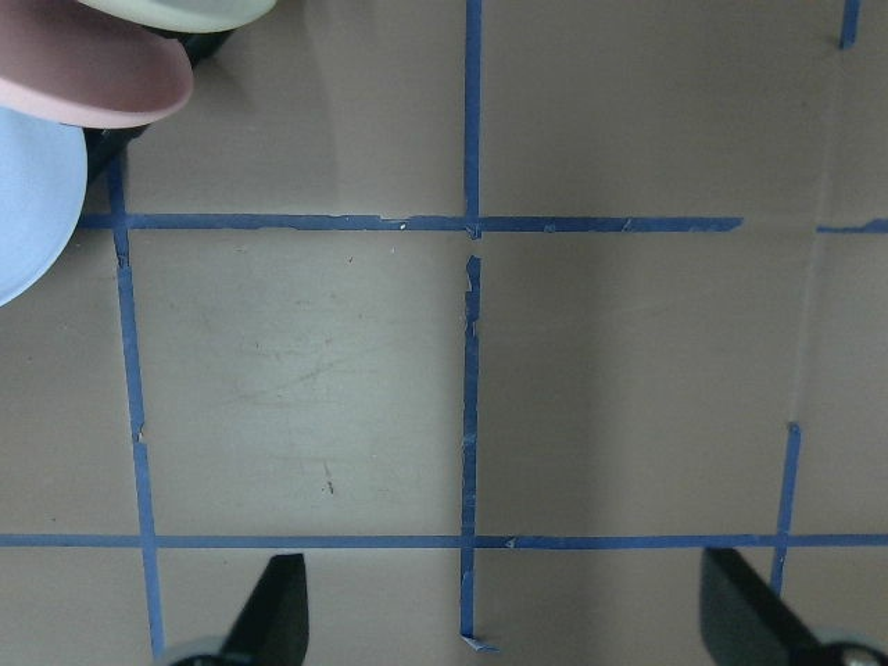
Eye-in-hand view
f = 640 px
Q: Looking at the image, is the plate at (42, 151) situated on the gripper's left or right?
A: left
Q: Report the plate at (42, 151)'s offset above or below the gripper's aim line in the gripper frame. I need it in cm.
A: up 14.5
Q: how far till the fingertips are even with the plate at (42, 151)
I need it in cm.
A: 25.9
